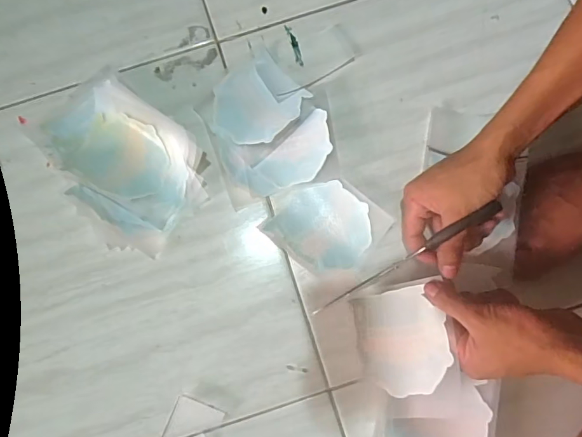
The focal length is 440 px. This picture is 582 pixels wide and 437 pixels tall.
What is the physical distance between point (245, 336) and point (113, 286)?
0.484 feet

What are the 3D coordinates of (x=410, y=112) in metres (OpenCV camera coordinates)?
(0.132, -0.117, 0.482)

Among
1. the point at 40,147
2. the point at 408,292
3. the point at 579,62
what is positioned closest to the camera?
the point at 579,62

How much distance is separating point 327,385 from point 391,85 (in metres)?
0.329

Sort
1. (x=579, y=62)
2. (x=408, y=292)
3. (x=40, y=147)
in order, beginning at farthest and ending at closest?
(x=40, y=147), (x=408, y=292), (x=579, y=62)

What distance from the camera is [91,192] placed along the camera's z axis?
452 millimetres

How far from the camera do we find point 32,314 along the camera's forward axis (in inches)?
17.72

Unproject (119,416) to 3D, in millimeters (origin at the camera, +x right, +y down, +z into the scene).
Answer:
(-169, 196, 432)

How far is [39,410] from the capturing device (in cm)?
43.6

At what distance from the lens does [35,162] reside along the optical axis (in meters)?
0.479

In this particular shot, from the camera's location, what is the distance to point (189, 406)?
42.9 cm

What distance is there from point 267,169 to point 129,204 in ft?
0.492

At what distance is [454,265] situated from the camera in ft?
1.276

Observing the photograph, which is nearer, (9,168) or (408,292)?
(408,292)

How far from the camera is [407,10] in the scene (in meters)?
0.506

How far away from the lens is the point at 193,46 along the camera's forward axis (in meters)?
0.500

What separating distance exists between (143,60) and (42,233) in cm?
22.2

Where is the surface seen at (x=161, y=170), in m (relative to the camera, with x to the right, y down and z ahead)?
(-0.138, -0.051, 0.463)

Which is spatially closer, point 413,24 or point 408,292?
point 408,292

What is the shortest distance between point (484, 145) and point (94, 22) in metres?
0.450

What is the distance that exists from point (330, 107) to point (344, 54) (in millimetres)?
66

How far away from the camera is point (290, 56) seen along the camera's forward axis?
49.3cm

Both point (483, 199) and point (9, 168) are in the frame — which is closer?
point (483, 199)
